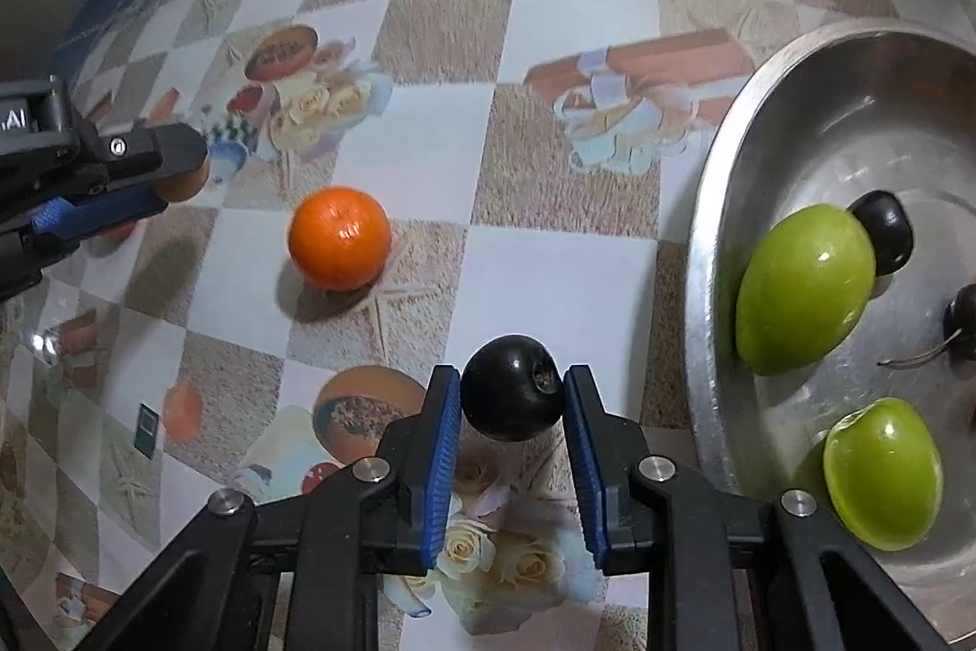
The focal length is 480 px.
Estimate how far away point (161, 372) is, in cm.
18.3
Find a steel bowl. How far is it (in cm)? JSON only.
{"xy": [860, 107], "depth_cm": 14.1}
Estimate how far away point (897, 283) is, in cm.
12.9
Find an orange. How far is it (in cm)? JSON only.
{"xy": [337, 233], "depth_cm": 14.9}
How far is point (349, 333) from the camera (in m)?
0.168
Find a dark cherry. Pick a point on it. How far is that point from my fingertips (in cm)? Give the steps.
Where the fingertips would meet: at (509, 389), depth ≈ 12.9 cm
Dark cherry: at (510, 381), depth ≈ 11.2 cm
Ahead = object depth − fingertip depth = 11.2 − 12.9 = -1.7 cm
Right of the fingertips ≈ 0.0 cm
Down from the fingertips ≈ -0.7 cm
Straight-line distance = √(ahead² + right² + down²) = √((-1.7)² + 0.0² + (-0.7)²) = 1.8 cm
